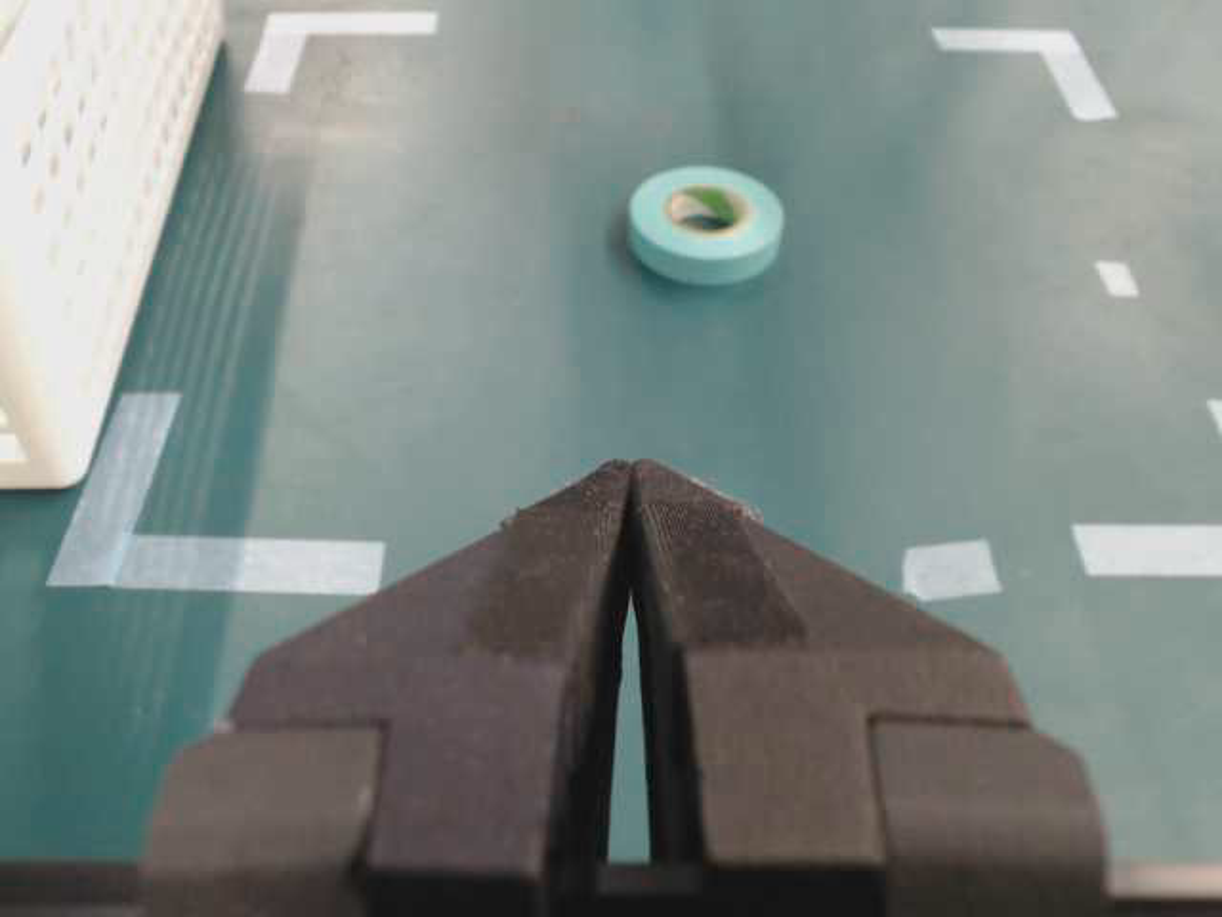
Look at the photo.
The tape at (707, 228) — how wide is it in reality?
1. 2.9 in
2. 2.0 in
2

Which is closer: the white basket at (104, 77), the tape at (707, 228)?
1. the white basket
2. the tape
1

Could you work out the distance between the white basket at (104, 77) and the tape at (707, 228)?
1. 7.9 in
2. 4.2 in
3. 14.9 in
1

